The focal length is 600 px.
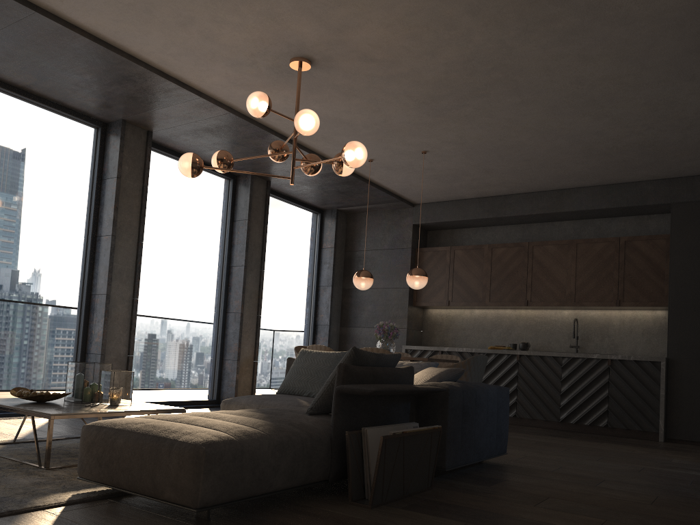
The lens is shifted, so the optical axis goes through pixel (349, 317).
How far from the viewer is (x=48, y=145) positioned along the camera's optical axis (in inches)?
230

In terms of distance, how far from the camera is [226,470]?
98.4 inches

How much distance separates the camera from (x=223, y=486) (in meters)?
2.49

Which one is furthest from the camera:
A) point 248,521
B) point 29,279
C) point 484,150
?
point 484,150

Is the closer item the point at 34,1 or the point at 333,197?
the point at 34,1

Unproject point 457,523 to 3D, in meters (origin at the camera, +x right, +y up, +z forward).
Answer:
(0.49, -0.93, 2.73)

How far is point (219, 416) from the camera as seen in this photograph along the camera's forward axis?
3.05 metres

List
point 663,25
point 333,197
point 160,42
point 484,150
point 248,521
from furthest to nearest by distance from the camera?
1. point 333,197
2. point 484,150
3. point 160,42
4. point 663,25
5. point 248,521

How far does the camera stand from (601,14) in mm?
3945

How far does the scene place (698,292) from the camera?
6.78 m

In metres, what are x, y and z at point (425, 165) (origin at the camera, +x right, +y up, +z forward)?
(0.90, 1.81, 7.18)

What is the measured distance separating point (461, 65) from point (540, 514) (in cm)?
342

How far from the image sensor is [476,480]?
12.4 ft

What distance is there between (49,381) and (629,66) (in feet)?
19.0

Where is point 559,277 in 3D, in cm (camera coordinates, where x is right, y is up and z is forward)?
(271, 53, 781)

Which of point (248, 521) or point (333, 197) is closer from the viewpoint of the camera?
point (248, 521)

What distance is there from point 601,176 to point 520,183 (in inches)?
37.5

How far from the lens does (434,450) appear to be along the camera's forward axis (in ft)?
11.2

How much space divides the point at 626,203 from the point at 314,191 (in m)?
4.03

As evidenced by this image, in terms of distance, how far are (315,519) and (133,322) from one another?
4.29 meters

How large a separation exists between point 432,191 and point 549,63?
3657 millimetres

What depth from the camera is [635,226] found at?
768 centimetres

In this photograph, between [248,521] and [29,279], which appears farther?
[29,279]
